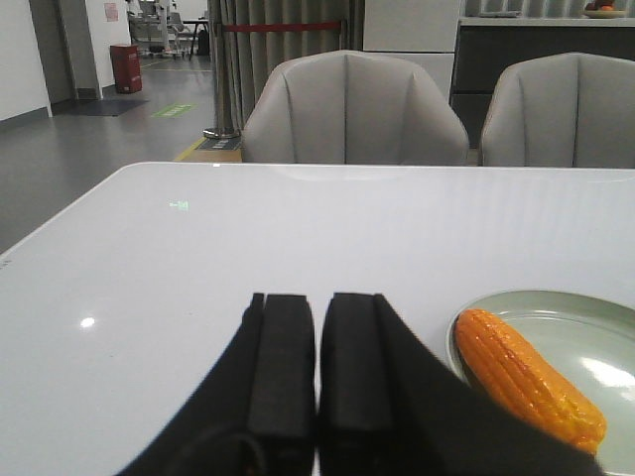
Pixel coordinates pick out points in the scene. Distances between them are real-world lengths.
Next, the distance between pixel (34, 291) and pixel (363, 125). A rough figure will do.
roughly 32 inches

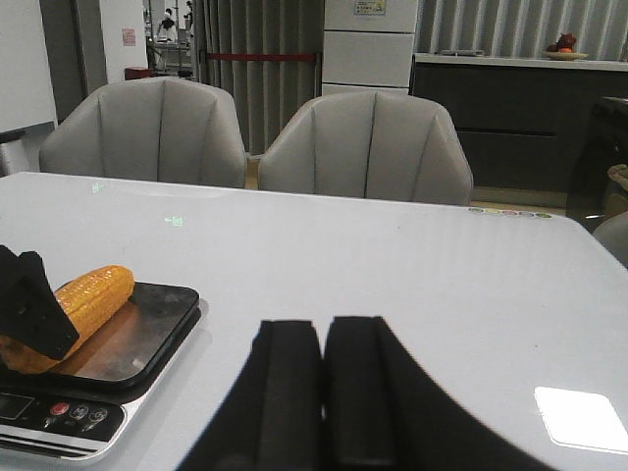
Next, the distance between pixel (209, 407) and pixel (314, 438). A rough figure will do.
roughly 13 inches

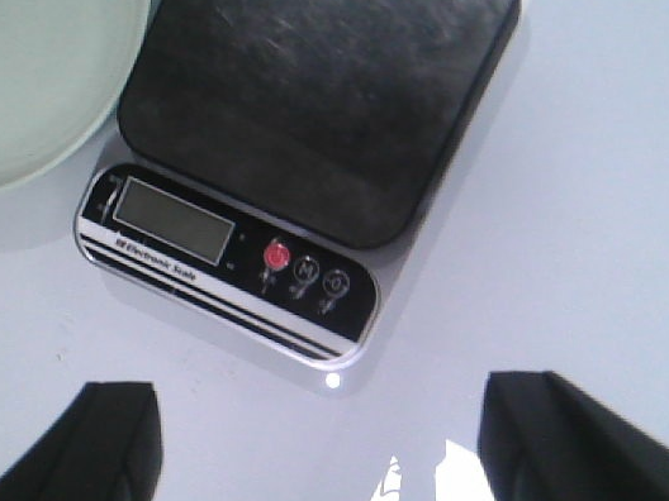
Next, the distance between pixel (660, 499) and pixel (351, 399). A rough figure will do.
roughly 9 inches

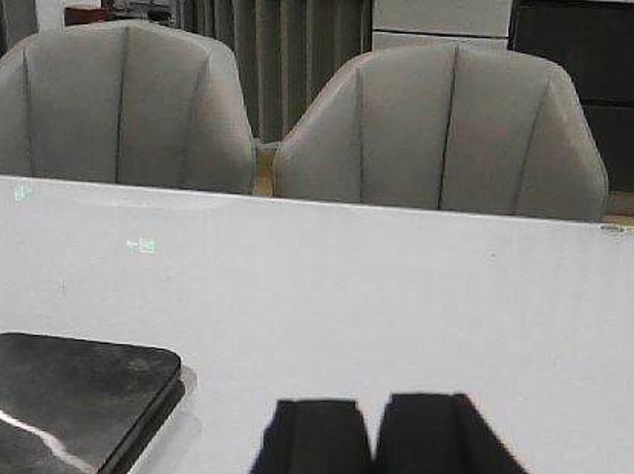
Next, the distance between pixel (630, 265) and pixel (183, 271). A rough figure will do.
roughly 17 inches

